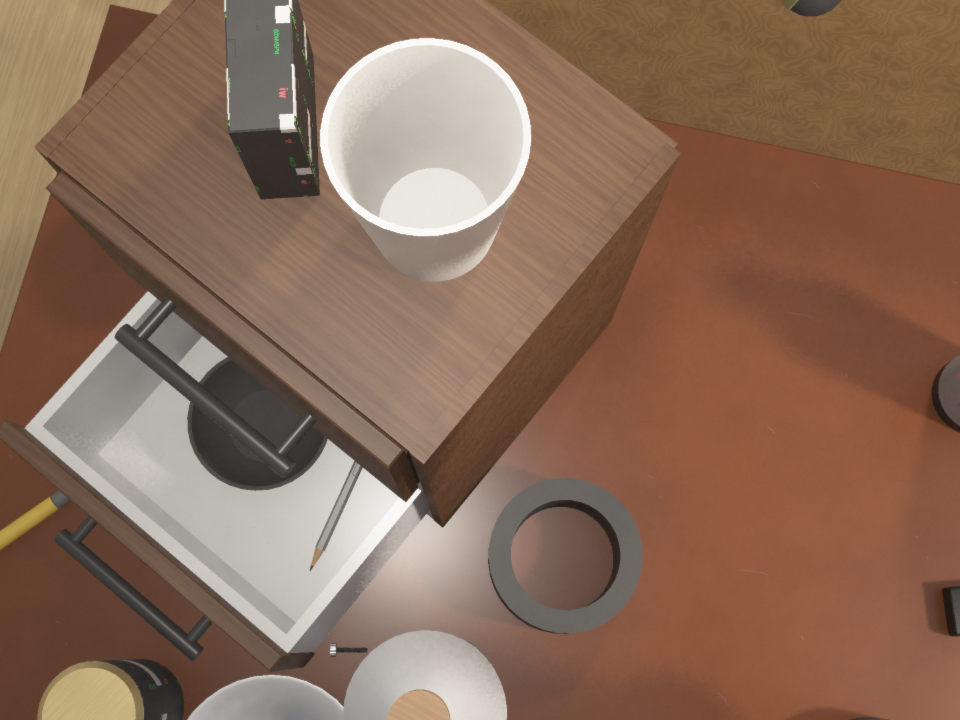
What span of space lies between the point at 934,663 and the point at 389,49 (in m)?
0.635

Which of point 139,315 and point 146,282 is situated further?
point 139,315

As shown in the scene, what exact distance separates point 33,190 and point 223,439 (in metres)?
1.109

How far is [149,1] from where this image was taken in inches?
77.08

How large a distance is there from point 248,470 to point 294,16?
43.1 centimetres

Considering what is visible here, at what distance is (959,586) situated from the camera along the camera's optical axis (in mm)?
918

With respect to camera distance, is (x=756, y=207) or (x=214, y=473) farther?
(x=756, y=207)

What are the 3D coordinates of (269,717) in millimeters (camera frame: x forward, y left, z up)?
(908, 149, -253)

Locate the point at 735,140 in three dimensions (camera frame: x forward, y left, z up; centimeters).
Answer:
(100.8, -20.0, 17.2)

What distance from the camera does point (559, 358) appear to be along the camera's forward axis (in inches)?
32.45

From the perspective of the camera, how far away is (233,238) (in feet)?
2.072

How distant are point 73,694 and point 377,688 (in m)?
0.245

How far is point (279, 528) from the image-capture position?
93.0cm

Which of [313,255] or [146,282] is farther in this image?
[146,282]

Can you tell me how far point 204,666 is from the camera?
36.23 inches

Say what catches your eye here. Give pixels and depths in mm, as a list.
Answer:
- box (272, 96): 555 mm
- cup (427, 152): 620 mm

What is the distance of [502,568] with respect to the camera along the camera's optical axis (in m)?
0.888

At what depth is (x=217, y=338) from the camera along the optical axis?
702 millimetres
